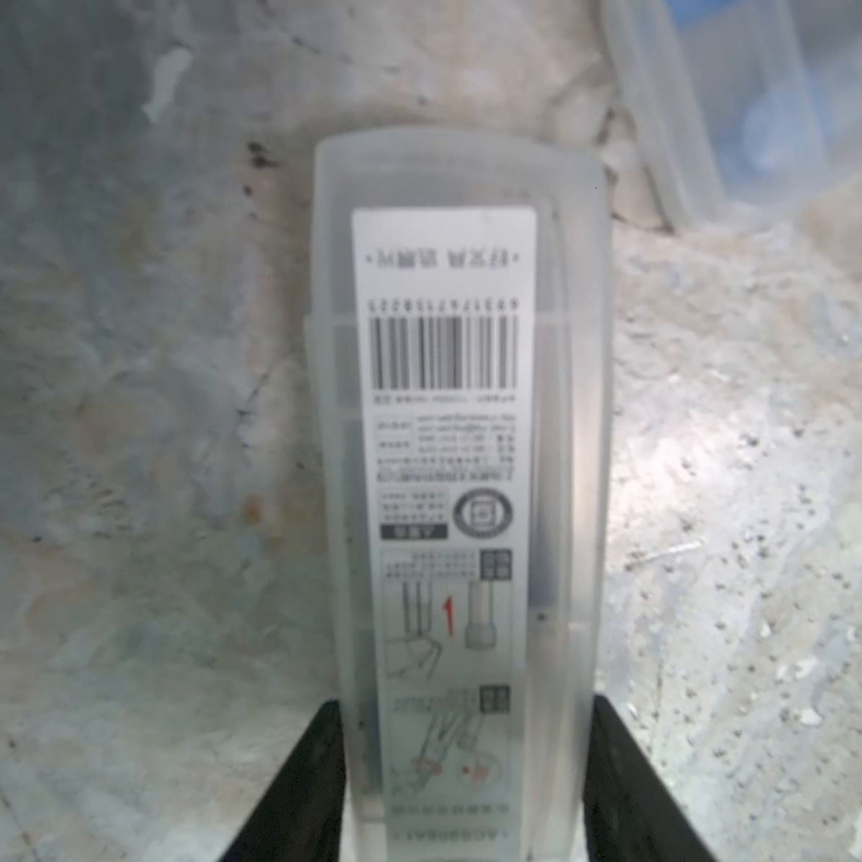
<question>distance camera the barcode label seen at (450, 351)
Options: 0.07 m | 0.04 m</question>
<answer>0.07 m</answer>
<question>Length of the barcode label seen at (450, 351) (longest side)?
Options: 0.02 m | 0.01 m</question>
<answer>0.02 m</answer>
